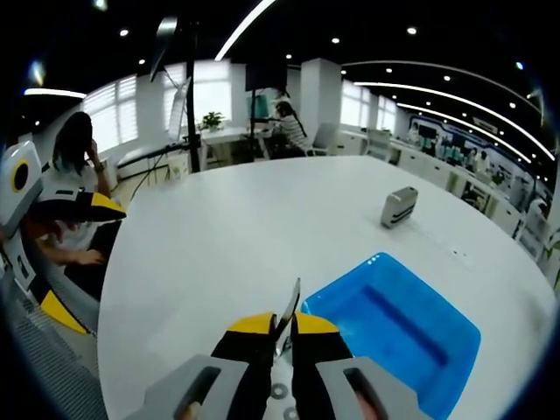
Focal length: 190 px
* **distance to pixel column 251, row 72 minus distance to the blue container at column 394, row 332:** 1.22 meters.
* **further back: pixel column 247, row 93 or pixel column 392, row 155:** Pixel column 247, row 93.
* **pixel column 214, row 135 vs pixel column 220, row 86 farther:** Pixel column 220, row 86.
* **pixel column 384, row 138 depth (from camera):** 2.25 meters.
* **distance from camera to pixel column 401, row 163:** 2.12 meters.
* **pixel column 247, row 93 to the blue container at column 394, row 332 straight line:** 4.69 meters.
